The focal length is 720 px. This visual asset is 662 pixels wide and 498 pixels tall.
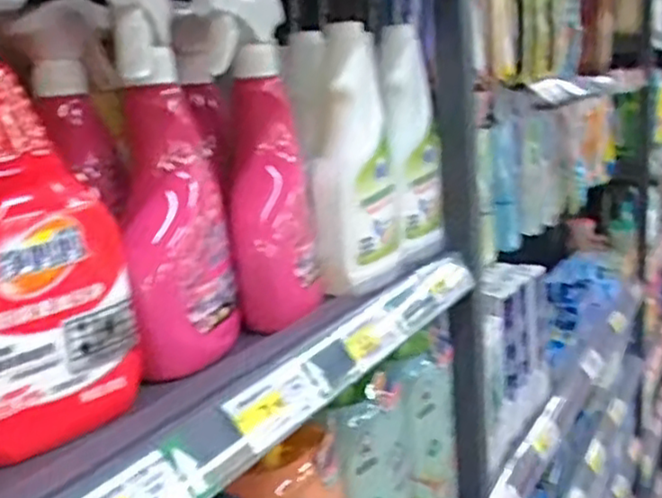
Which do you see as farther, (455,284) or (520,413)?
(520,413)

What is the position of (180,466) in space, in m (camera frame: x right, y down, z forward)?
(-0.080, 0.115, 0.378)

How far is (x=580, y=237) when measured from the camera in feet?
7.089

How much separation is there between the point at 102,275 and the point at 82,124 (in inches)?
4.92

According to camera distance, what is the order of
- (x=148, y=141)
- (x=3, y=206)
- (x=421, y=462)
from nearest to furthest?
1. (x=3, y=206)
2. (x=148, y=141)
3. (x=421, y=462)

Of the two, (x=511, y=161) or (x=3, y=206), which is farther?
(x=511, y=161)

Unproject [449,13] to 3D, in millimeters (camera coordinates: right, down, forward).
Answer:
(120, -239, 740)

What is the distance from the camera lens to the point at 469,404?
848 mm

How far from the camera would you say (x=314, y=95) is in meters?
0.586

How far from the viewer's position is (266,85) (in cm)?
52.8

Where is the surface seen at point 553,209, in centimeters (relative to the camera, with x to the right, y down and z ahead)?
(42.1, -7.5, 137.3)

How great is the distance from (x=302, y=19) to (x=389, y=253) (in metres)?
0.337

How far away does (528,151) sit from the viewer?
3.976 ft

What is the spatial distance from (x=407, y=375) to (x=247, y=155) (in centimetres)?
28.4

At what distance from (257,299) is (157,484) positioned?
183mm

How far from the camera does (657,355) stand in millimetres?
2627

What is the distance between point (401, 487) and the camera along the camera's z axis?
2.217 feet

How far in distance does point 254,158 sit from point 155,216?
102 millimetres

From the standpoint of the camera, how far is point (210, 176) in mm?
484

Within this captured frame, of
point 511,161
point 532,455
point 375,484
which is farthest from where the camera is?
point 511,161

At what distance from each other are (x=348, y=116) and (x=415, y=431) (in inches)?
12.45

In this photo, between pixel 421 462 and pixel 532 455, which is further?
pixel 532 455

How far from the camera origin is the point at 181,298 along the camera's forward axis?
0.449 m
